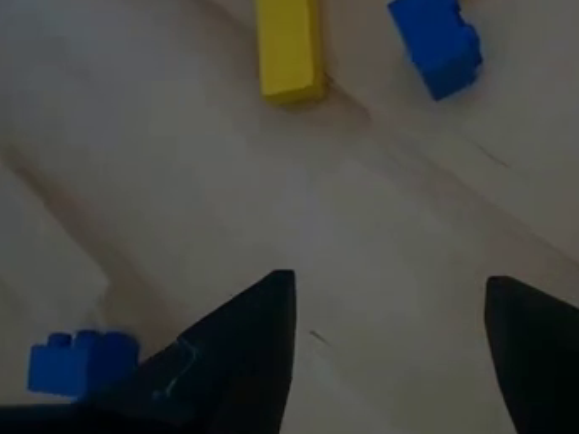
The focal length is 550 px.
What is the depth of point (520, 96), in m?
0.213
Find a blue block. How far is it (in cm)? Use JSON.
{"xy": [443, 42], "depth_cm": 19.2}
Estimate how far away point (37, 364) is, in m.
0.233
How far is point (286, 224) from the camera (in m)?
0.238
